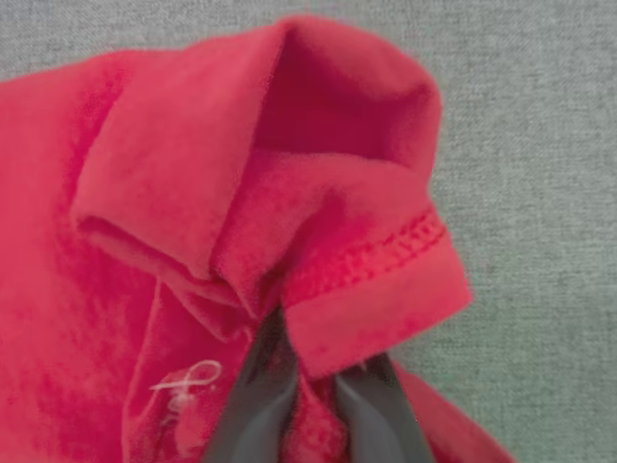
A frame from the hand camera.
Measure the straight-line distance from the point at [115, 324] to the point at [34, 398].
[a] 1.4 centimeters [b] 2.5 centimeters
b

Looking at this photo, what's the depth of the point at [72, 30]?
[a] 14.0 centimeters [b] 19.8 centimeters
a

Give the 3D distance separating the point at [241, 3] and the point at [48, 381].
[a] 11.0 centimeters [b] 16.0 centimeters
a

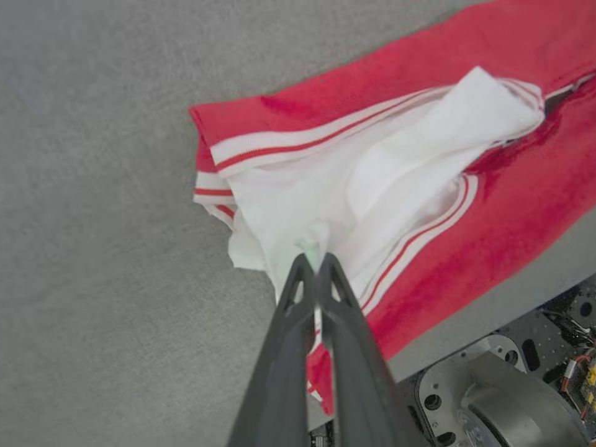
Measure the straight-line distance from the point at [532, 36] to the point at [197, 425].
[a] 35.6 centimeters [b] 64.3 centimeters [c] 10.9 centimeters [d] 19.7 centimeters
a

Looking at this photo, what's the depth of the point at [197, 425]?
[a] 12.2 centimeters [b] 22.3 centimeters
b

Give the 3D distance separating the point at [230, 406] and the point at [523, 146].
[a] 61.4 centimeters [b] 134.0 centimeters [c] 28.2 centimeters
c

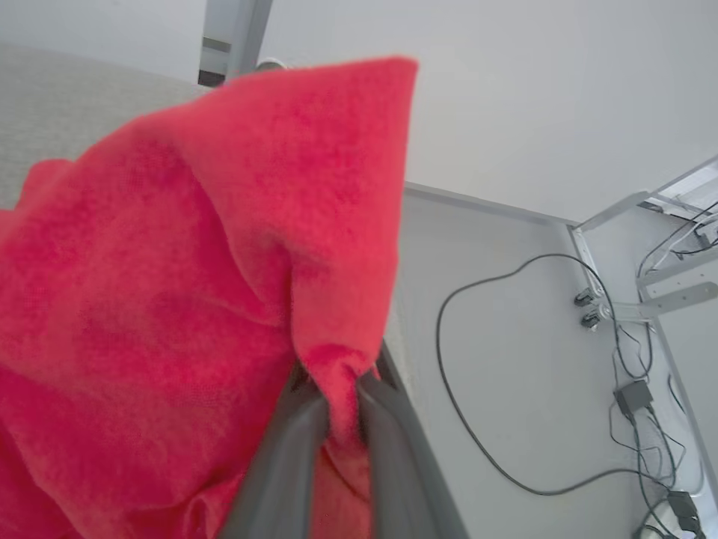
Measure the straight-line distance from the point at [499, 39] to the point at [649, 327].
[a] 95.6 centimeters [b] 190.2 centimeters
a

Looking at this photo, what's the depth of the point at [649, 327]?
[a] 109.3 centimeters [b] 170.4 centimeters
a

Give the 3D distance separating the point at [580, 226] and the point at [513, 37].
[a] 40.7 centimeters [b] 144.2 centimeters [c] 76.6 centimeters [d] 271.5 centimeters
c

